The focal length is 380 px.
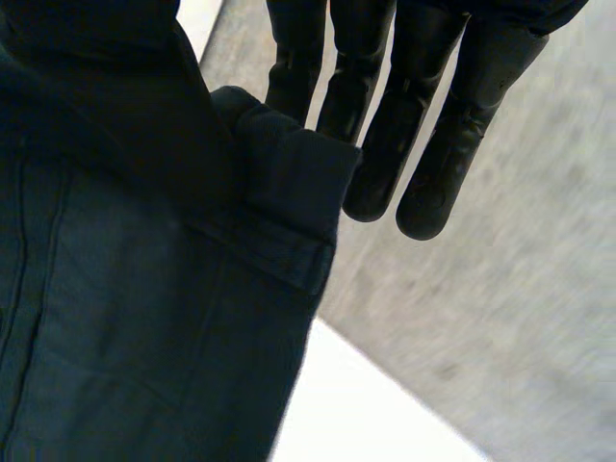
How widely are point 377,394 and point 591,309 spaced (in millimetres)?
311

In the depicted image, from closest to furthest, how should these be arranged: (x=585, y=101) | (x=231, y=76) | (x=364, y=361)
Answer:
(x=585, y=101) → (x=364, y=361) → (x=231, y=76)

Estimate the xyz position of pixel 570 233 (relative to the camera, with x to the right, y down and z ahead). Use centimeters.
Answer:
(34.5, 0.7, 48.8)

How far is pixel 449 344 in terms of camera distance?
571 millimetres

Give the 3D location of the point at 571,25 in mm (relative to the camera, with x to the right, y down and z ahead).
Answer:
(350, -266, 493)

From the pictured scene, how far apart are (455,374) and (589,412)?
0.162m

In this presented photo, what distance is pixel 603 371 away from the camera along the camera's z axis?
467 millimetres

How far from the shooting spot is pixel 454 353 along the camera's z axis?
56.7 centimetres

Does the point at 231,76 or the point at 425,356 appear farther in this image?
the point at 231,76

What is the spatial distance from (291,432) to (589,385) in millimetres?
382

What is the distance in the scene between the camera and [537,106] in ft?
1.680

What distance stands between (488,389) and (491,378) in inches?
0.64

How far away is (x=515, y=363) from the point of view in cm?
52.2

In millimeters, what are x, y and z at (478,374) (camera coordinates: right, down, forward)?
(253, 214, 548)

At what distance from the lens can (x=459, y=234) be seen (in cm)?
56.6

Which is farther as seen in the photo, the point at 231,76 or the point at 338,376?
the point at 231,76

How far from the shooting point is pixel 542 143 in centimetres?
50.8

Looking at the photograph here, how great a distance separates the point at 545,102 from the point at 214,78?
26.59 inches

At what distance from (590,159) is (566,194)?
2.01 inches

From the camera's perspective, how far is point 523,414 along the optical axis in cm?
51.6

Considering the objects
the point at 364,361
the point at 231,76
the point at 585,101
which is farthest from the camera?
the point at 231,76

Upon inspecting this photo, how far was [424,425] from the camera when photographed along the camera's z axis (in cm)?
55.4

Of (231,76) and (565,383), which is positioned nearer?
(565,383)
